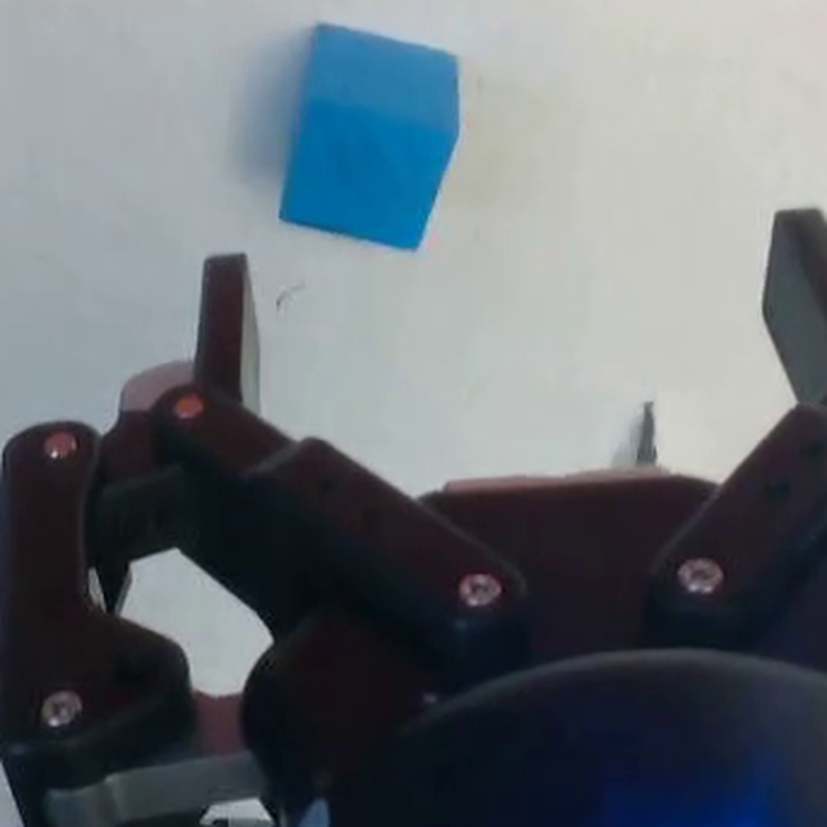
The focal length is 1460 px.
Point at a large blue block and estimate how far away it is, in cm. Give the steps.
Position in the image: (369, 138)
Edges: (350, 235), (395, 38)
Apparent size = √((395 − 350)² + (235 − 38)²) = 202 px
Physical size ≈ 6.5 cm
Distance = focal length × physical size / apparent size = 1460 × 6.5 / 202 = 47.0 cm
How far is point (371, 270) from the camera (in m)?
0.547
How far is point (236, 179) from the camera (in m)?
0.522
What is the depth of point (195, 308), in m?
0.563
